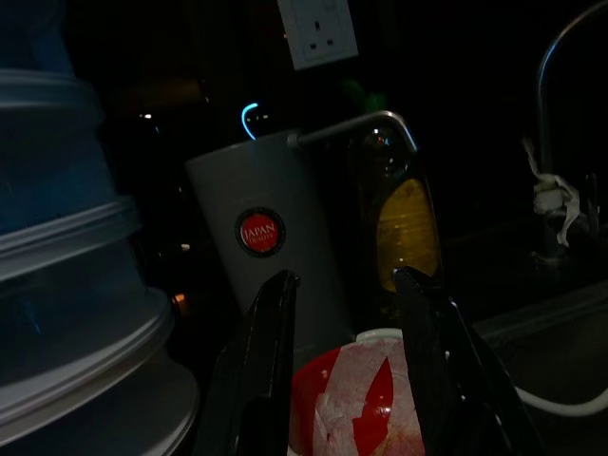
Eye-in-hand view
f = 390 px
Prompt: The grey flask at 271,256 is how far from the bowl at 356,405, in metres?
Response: Roughly 0.148 metres

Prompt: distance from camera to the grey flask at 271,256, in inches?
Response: Roughly 14.5 inches

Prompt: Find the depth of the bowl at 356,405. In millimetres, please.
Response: Roughly 307 millimetres

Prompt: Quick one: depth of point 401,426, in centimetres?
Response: Roughly 28.9 centimetres

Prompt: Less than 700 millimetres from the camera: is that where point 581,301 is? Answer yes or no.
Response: Yes

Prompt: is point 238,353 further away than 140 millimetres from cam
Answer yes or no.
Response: No

